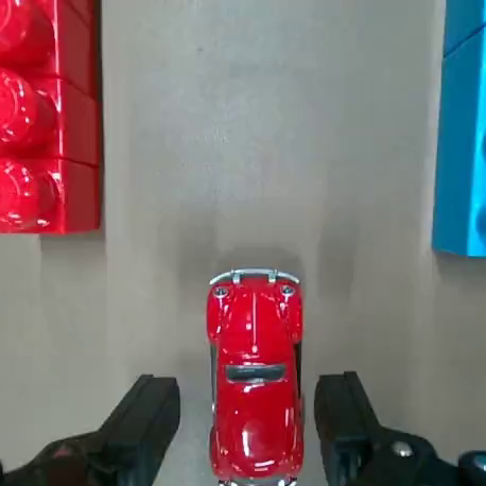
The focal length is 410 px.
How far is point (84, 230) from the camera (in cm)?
18.3
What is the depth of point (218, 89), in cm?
19.7
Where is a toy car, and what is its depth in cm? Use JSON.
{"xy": [256, 318], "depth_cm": 18.0}
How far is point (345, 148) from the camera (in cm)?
20.3
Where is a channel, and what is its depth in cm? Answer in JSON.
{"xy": [272, 139], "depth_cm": 20.1}
